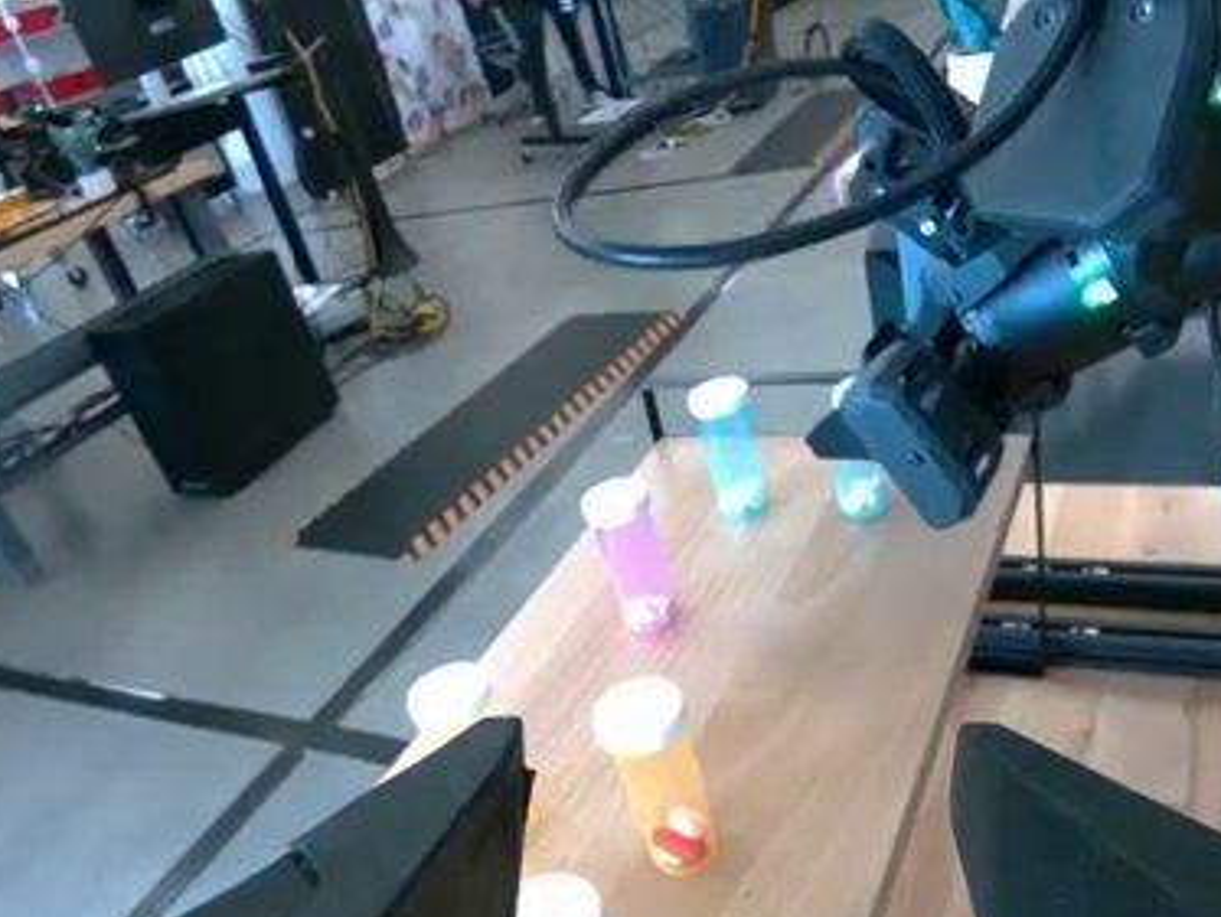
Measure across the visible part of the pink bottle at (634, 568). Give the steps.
Actual size ≈ 6.7 cm
Opposite edges: (609, 480), (653, 633)
Size in pixels = √((653 − 609)² + (633 − 480)²) = 159 px
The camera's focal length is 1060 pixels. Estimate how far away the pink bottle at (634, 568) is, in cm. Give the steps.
Distance = focal length × actual size ÷ size in pixels = 1060 × 6.7 ÷ 159 = 44.7 cm
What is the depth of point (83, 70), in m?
3.861
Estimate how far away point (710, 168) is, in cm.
489.3
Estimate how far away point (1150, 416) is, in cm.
219.5
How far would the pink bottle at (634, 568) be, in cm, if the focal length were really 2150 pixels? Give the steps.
Distance = focal length × actual size ÷ size in pixels = 2150 × 6.7 ÷ 159 = 90.6 cm
